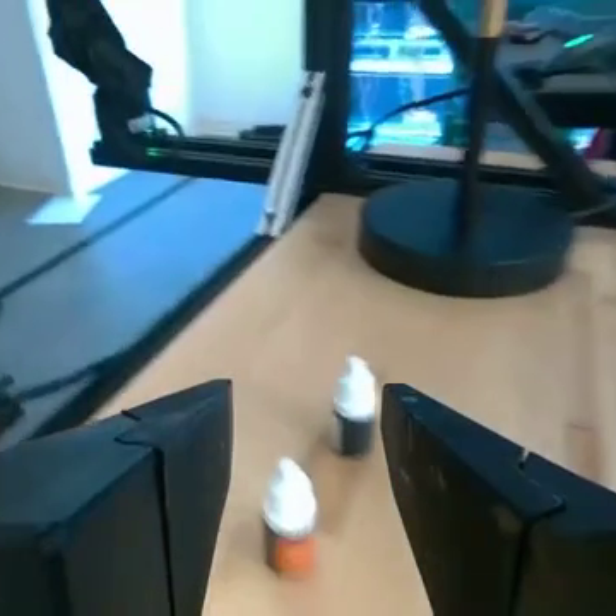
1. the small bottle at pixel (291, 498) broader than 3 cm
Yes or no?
No
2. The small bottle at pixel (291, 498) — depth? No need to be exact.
19 cm
